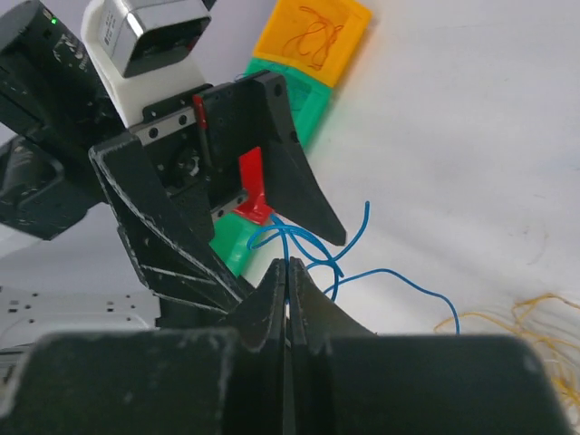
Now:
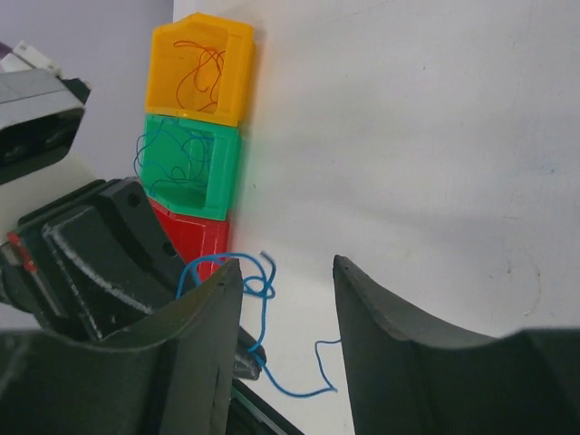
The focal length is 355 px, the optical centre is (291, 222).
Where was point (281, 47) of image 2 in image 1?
[389, 37]
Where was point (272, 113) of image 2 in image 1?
[364, 86]
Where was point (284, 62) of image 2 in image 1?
[388, 48]
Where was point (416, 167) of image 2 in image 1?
[477, 149]
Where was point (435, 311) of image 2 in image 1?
[459, 255]
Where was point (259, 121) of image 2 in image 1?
[350, 90]
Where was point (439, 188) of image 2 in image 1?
[490, 168]
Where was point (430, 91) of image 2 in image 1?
[506, 97]
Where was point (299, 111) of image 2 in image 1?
[390, 89]
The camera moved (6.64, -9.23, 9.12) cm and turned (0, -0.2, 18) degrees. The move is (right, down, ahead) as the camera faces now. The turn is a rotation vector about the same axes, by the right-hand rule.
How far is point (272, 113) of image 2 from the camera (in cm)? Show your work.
In image 1: (364, 86)
Lens distortion: small
Without the rotation = (364, 86) rotated by (0, 0.2, -18) degrees = (320, 70)
Disparity in x = 320 - 272 = 48 px
Pixels from centre = 320 - 291 = 29 px
Depth = (focal length · move right - pixels from centre · move ahead) / disparity = (355 · 6.64 - 29 · 9.12) / 48 = (2357.2 - 264.48) / 48 = 2092.72 / 48 = 43.6 cm
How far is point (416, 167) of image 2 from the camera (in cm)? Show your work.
In image 1: (477, 149)
Lens distortion: small
Without the rotation = (477, 149) rotated by (0, 0.2, -18) degrees = (447, 95)
Disparity in y = 95 - 167 = -72 px
Pixels from centre = 95 - 222 = -127 px
Depth = (focal length · move down - pixels from centre · move ahead) / disparity = (355 · (-9.23) - (-127) · 9.12) / (-72) = (-3276.65 - (-1158.24)) / (-72) = -2118.41 / (-72) = 29.4 cm
